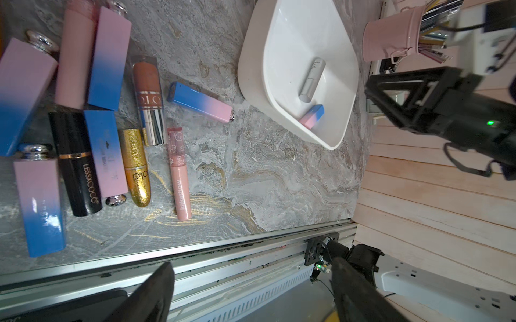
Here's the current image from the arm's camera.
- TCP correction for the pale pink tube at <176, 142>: 81 millimeters left, 21 millimeters up.
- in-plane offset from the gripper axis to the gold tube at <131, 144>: 111 millimeters left, 29 millimeters up.
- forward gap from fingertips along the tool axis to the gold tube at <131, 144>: 93 millimeters.
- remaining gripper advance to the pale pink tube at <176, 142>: 119 millimeters.
